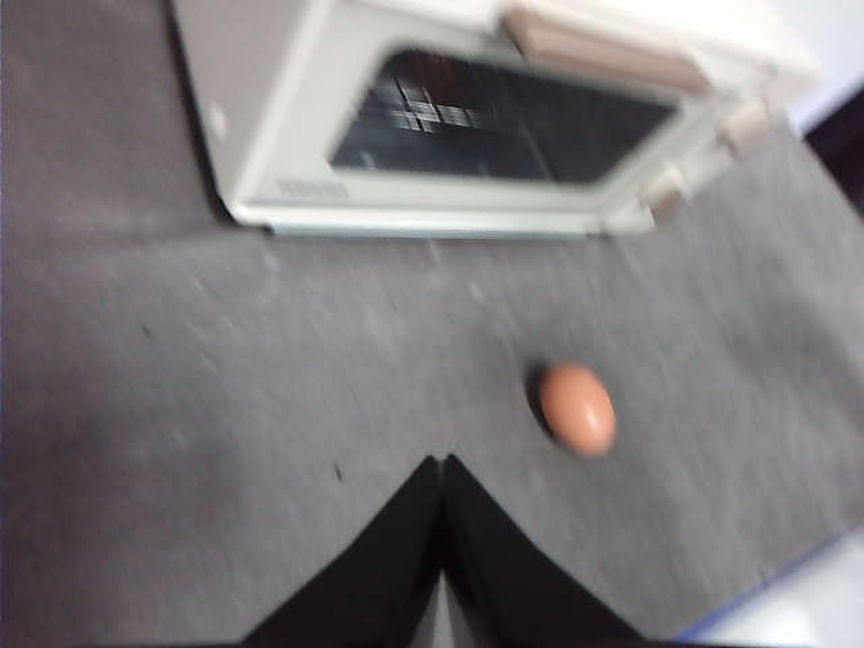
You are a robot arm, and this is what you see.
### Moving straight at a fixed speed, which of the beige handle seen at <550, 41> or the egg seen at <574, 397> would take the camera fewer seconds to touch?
the beige handle

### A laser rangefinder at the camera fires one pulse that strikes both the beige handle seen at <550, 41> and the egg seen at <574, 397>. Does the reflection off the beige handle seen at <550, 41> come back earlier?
yes

